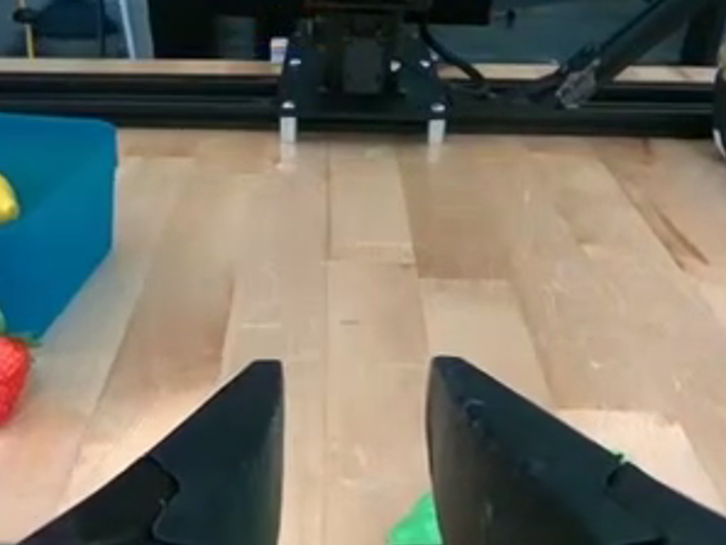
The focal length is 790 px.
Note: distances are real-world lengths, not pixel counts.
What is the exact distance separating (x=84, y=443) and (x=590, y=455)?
0.840ft

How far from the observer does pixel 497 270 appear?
422mm

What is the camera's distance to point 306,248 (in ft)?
1.420

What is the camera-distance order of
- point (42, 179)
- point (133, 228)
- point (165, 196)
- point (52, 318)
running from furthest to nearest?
point (165, 196) → point (133, 228) → point (42, 179) → point (52, 318)

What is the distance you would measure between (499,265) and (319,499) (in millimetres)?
191

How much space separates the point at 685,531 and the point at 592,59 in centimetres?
54.9

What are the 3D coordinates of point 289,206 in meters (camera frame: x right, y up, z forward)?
(-0.045, 0.040, 0.473)

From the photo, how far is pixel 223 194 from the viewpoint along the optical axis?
1.594 ft

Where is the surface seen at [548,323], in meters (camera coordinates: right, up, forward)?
(0.086, -0.024, 0.382)

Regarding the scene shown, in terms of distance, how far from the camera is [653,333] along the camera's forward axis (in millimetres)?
379

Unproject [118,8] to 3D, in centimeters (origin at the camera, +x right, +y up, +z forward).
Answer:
(-27.6, 29.8, 86.4)

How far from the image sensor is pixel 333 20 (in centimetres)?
55.3

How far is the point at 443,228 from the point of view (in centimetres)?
46.0

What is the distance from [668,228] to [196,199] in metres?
0.278

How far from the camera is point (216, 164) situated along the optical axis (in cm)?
52.3

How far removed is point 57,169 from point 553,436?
1.245 ft

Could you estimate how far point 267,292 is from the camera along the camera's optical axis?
0.392 m

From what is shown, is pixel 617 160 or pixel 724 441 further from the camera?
pixel 617 160

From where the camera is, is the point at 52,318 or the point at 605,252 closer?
the point at 52,318

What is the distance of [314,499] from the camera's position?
27.9cm

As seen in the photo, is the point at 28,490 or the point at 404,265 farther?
the point at 404,265

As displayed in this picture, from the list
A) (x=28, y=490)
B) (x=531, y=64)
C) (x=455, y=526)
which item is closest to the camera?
(x=455, y=526)

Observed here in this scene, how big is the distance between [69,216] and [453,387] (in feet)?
0.978
